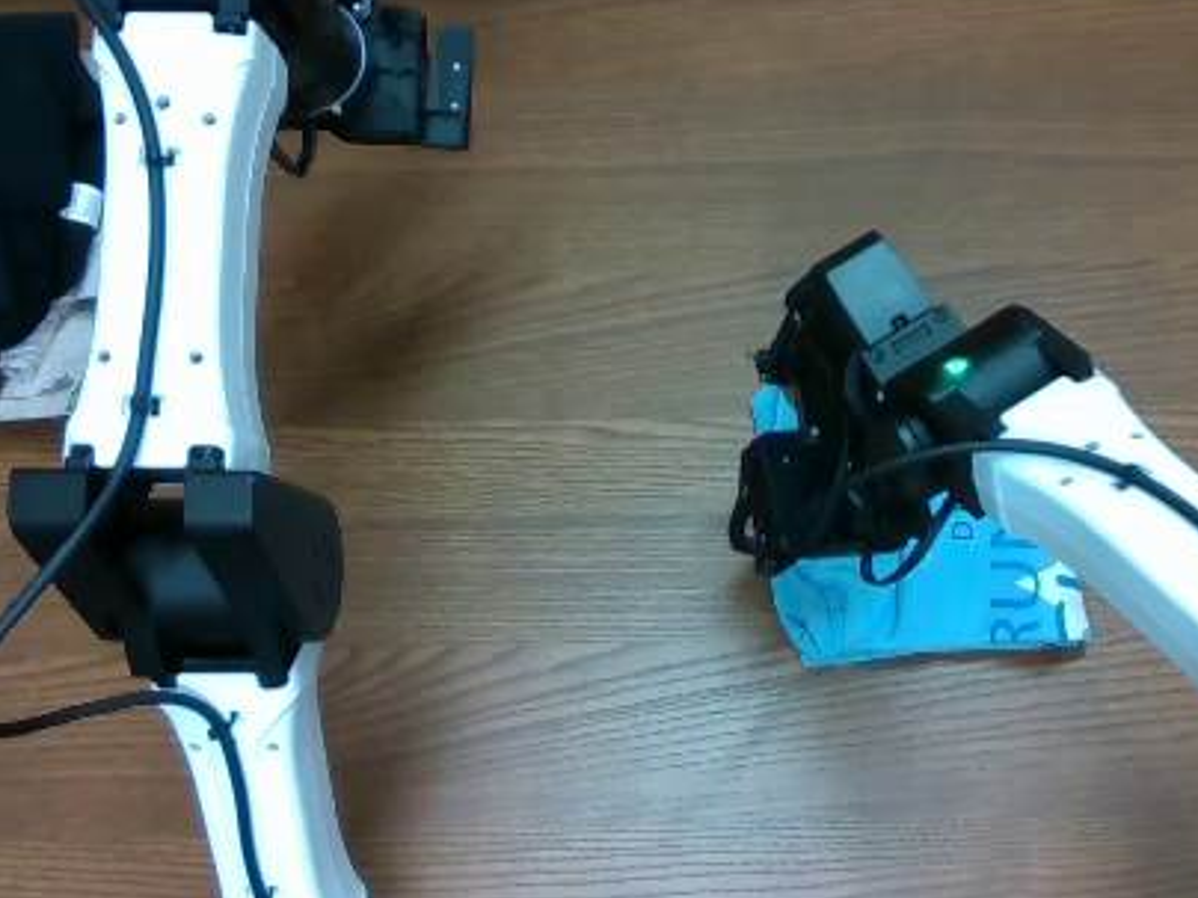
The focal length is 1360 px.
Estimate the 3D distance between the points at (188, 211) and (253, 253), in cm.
3.9
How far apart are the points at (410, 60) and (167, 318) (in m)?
0.26
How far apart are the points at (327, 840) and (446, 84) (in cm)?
39.3
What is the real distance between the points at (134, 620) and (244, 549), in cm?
8.8
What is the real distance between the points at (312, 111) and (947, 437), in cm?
35.9
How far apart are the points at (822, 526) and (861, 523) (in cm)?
2.1
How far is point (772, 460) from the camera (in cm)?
72.4
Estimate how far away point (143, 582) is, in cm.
54.8
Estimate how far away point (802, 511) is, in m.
0.72
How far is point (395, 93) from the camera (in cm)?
70.5
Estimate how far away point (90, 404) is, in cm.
50.0
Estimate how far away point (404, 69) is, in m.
0.70
